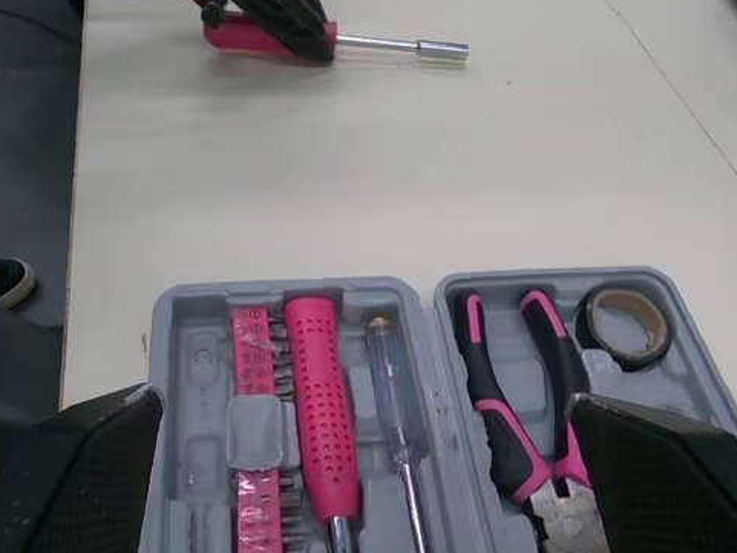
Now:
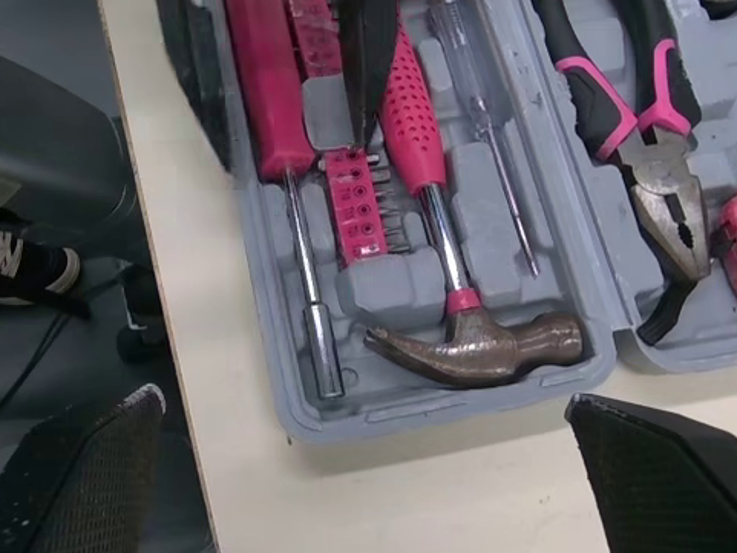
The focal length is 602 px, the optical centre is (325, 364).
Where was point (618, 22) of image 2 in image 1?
[540, 363]
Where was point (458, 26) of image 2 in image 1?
[387, 358]
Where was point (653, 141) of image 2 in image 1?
[565, 494]
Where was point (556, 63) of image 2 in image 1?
[476, 403]
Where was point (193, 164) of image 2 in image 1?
hidden
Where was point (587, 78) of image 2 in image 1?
[503, 423]
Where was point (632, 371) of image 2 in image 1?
out of view
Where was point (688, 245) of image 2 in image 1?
out of view
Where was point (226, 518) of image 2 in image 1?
out of view
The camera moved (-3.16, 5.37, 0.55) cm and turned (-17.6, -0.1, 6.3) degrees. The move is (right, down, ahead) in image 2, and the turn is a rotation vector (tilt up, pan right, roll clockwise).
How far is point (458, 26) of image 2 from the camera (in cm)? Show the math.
Match in image 1: (387, 358)
Lens distortion: small
With the camera's turn undone = (387, 358) rotated by (17.6, 0.1, -6.3) degrees = (380, 159)
Shift in y = 159 - 26 = 133 px
Pixels from centre = 159 - 364 = -205 px
Depth = (focal length · move down - pixels from centre · move ahead) / shift = (602 · 5.37 - (-205) · 0.55) / 133 = (3232.74 - (-112.75)) / 133 = 3345.49 / 133 = 25.2 cm
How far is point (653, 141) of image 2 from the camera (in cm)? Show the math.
Match in image 1: (565, 494)
Lens distortion: small
With the camera's turn undone = (565, 494) rotated by (17.6, 0.1, -6.3) degrees = (566, 280)
Shift in y = 280 - 141 = 139 px
Pixels from centre = 280 - 364 = -84 px
Depth = (focal length · move down - pixels from centre · move ahead) / shift = (602 · 5.37 - (-84) · 0.55) / 139 = (3232.74 - (-46.2)) / 139 = 3278.94 / 139 = 23.6 cm
